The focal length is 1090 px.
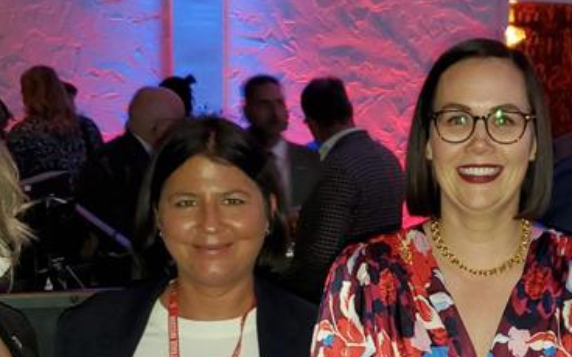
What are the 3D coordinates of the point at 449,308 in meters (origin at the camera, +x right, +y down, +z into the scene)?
(0.28, 0.22, 1.80)

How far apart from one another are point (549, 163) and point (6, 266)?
1079mm

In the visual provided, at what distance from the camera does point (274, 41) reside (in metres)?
9.55

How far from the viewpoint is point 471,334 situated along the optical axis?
1.80 metres

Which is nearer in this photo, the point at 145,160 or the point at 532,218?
the point at 532,218

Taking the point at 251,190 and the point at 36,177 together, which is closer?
the point at 251,190

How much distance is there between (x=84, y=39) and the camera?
30.5 ft

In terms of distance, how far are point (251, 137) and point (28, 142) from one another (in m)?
4.65

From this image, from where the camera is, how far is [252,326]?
209 cm

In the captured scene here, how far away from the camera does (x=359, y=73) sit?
31.9 ft

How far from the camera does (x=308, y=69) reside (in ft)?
31.5

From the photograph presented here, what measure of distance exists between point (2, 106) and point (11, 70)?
148 centimetres

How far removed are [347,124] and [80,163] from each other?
72.8 inches

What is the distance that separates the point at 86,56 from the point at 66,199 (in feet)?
11.5

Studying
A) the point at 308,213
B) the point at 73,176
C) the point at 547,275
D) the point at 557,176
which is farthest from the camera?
the point at 73,176

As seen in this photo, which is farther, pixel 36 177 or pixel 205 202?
pixel 36 177

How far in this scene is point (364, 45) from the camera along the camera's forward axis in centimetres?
974

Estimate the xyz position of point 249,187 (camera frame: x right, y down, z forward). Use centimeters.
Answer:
(-7, 2, 213)

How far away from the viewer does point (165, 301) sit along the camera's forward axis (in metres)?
2.13

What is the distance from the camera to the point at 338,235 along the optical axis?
4.95 metres

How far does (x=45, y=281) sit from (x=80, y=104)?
12.5 ft

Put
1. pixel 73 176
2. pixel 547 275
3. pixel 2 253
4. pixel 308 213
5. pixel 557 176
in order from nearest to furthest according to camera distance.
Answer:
pixel 547 275 → pixel 2 253 → pixel 557 176 → pixel 308 213 → pixel 73 176

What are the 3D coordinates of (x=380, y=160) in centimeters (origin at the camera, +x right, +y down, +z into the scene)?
(44, -8, 510)
